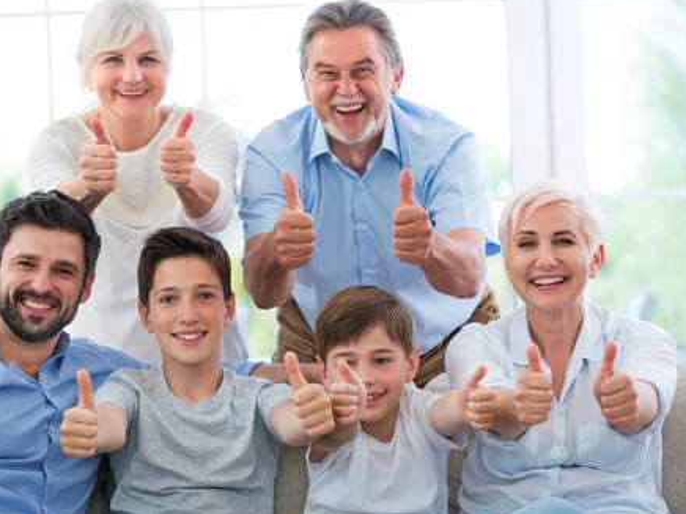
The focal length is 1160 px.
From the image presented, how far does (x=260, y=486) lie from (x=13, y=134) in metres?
1.66

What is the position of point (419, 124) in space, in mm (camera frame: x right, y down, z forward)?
(182, -315, 2770)

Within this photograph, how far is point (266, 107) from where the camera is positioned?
11.0 feet

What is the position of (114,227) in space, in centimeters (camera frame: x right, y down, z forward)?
(-53, -7, 265)

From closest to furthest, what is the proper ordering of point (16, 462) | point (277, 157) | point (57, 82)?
point (16, 462), point (277, 157), point (57, 82)

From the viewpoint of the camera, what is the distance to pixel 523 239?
7.39 feet

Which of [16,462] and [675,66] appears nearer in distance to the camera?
[16,462]

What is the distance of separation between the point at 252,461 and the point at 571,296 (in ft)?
2.26

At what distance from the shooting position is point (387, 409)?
221cm

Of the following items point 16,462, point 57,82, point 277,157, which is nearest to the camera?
point 16,462

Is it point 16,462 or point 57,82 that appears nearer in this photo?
point 16,462

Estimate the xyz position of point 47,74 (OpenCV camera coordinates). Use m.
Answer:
(-0.87, -0.54, 3.37)

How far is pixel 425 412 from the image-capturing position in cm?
222

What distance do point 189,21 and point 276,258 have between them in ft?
3.73

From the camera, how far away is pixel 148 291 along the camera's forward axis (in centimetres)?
231

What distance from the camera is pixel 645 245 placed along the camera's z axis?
3.41 m

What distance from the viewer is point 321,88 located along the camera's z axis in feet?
8.49

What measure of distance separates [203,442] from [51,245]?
48 centimetres

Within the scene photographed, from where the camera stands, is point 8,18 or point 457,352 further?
point 8,18

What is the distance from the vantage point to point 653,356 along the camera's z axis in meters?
2.22

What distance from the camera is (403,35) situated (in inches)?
133

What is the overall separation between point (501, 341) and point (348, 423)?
406 mm

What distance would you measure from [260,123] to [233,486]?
145 centimetres
